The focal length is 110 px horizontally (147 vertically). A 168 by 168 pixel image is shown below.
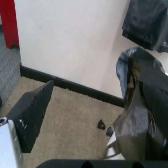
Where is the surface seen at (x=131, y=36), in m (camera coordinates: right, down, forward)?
(0.177, -0.132, 0.406)

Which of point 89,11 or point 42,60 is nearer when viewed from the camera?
point 89,11

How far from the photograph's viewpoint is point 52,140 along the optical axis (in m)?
0.51

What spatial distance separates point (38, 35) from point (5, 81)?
0.28m

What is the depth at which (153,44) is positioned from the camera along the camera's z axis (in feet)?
1.25

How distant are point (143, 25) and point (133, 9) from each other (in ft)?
0.18

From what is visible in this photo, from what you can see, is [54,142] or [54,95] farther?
[54,95]

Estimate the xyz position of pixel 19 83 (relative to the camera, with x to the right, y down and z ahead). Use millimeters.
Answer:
(-355, -2, 633)

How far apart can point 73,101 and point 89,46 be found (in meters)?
0.26

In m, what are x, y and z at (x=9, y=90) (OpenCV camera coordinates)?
(-0.383, 0.025, 0.593)

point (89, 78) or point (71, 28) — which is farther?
point (89, 78)

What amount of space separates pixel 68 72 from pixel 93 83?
15.4 cm

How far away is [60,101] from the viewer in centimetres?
63.1

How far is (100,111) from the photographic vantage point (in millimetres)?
666

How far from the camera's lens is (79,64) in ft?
1.97

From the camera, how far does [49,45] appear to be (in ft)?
1.84

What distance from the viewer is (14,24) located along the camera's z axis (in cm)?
66.9

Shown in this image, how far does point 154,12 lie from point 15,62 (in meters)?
0.75

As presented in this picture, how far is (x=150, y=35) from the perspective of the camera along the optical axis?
0.37m

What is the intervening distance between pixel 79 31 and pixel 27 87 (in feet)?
1.21

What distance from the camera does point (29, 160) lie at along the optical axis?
43.9 cm
